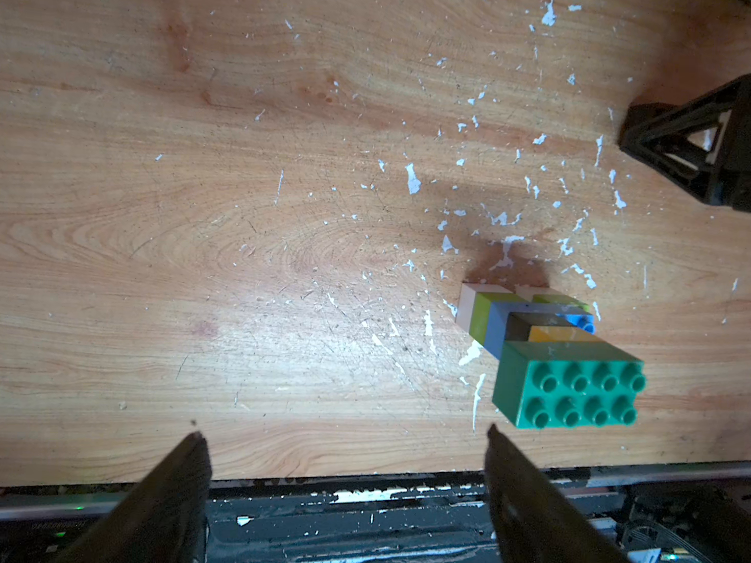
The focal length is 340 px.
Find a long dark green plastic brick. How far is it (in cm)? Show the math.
Location: (562, 384)
Opposite edges: (496, 384), (645, 386)
Apparent span = sqrt((645 - 496)^2 + (386 - 384)^2) = 149 px
True span: about 6.7 cm
Depth = focal length * true span / apparent span = 340 * 6.7 / 149 = 15.3 cm
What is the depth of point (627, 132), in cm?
26.0
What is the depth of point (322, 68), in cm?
21.8
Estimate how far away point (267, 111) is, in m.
0.218
